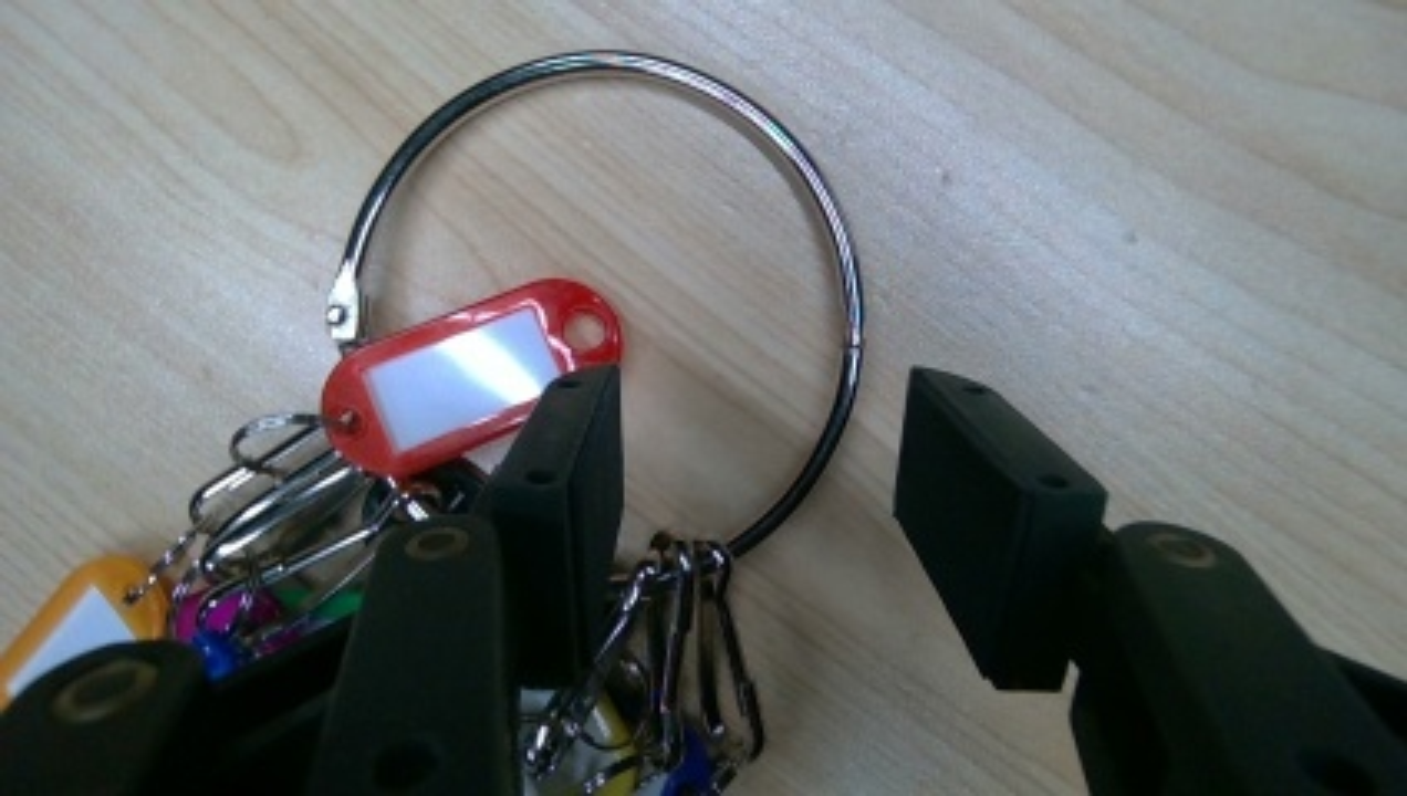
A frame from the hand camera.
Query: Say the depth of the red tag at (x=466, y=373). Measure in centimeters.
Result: 11.2 cm
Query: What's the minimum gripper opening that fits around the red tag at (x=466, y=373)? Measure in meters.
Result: 0.020 m
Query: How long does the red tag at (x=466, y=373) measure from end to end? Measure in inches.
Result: 1.8 in
